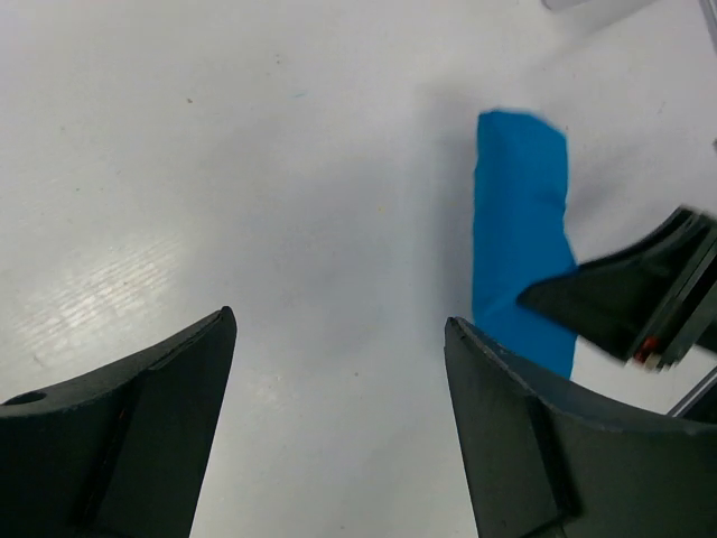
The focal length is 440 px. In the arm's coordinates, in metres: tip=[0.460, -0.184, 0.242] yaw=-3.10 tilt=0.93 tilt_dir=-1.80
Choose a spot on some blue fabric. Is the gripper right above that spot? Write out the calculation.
Blue fabric: at (521, 246)
Where the gripper would land: (258, 292)
Gap right in the image ≈ 0.163 m
Gap up in the image ≈ 0.037 m
Image right, in the arm's axes = (cos(yaw), sin(yaw)) = (cos(-3.10), sin(-3.10)) = (-0.999, -0.042)
Image up, in the arm's axes = (-sin(yaw), cos(yaw)) = (0.042, -0.999)
Move = gap right * image right + gap up * image up = 0.163 * (-0.999, -0.042) + 0.037 * (0.042, -0.999) = (-0.161, -0.044) m
New position = tip + move = (0.460, -0.184) + (-0.161, -0.044) = (0.299, -0.228) m
Length of the move = sqrt((-0.161)^2 + (-0.044)^2) = 0.167 m
Lined up (within 0.02 m)? 0.167 >= 0.02, so no
